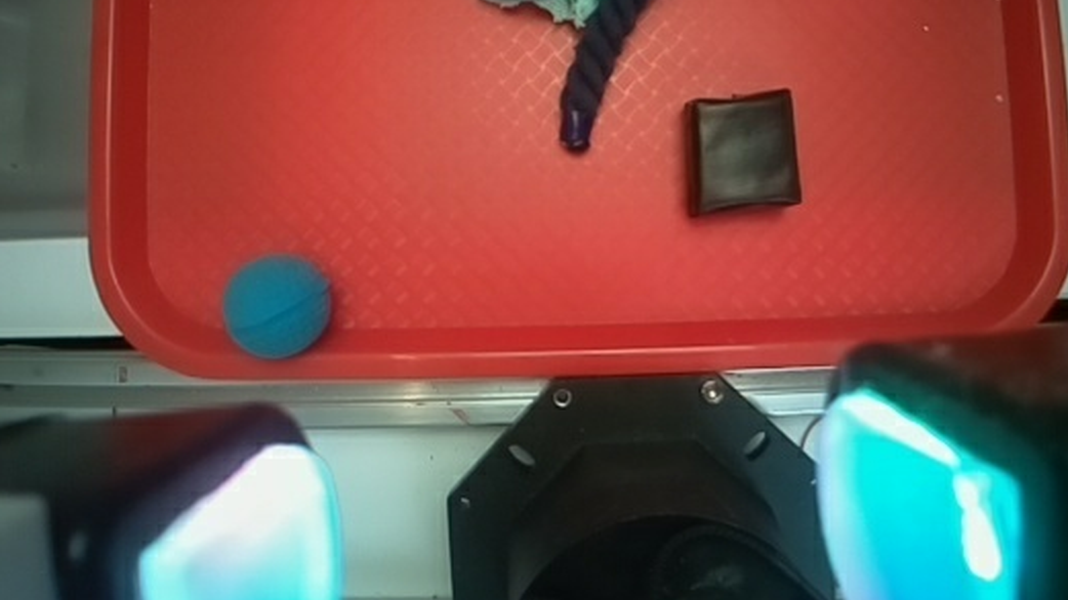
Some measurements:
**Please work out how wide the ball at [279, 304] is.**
Maybe 1.5 inches.

